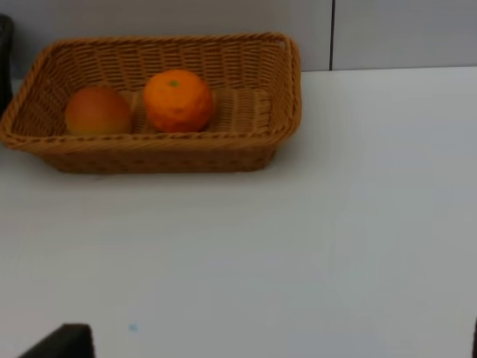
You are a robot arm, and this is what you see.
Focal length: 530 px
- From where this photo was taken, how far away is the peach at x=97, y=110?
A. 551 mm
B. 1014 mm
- A
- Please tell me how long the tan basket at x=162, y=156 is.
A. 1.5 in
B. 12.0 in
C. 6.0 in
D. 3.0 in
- B
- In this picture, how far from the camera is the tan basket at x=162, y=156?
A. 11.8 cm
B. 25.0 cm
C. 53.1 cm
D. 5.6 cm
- C
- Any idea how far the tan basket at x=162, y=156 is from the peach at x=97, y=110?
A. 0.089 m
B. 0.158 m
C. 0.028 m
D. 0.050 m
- A
